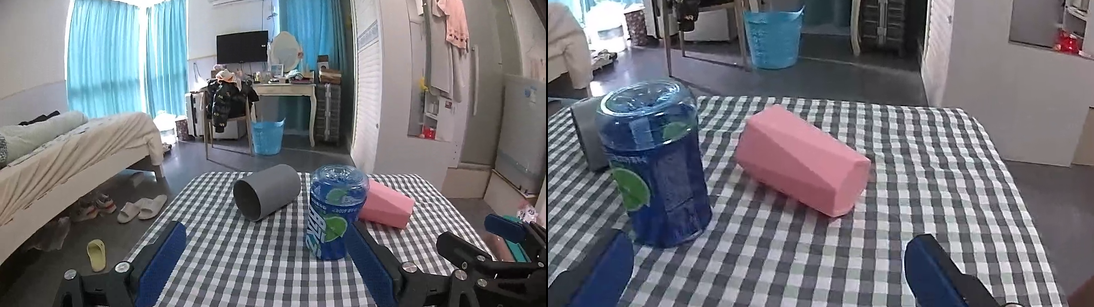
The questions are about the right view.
Find the true width of the pink cup at (803,160). -> 58 mm
How far does the pink cup at (803,160) extend at its longest? -> 107 mm
